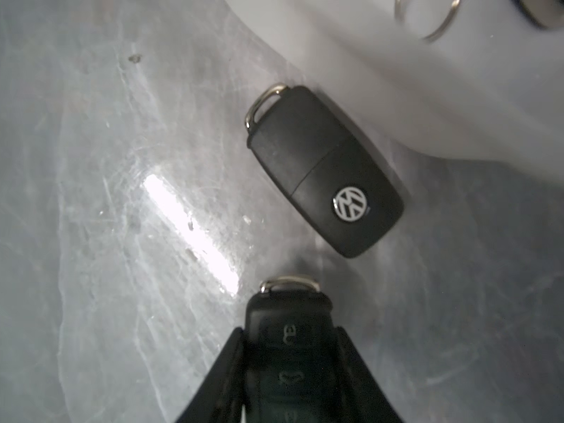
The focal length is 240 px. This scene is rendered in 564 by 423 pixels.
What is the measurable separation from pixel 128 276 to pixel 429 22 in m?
0.162

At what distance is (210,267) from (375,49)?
4.30 inches

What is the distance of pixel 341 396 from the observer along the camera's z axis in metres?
0.063

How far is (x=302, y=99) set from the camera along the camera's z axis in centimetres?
8.6

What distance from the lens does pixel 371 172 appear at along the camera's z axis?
0.283ft

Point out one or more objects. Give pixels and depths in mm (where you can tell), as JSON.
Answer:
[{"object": "black buttoned car key", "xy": [286, 312]}, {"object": "key-filled storage box", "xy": [445, 91]}, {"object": "Volkswagen key", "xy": [325, 171], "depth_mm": 86}]

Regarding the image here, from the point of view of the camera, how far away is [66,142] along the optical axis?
0.101 metres

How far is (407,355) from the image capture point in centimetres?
11.0

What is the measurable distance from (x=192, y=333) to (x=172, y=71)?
0.108m

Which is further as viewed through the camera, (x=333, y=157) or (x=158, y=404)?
(x=158, y=404)

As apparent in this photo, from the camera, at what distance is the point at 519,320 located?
4.23 inches

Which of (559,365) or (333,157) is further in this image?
(559,365)

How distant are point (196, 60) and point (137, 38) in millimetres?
26

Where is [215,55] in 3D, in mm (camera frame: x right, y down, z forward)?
(-27, -60, 95)

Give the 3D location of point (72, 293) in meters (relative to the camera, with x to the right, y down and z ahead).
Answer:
(-0.097, 0.035, 0.109)

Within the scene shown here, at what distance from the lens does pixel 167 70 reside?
9.7 cm

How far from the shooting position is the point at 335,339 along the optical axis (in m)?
0.079
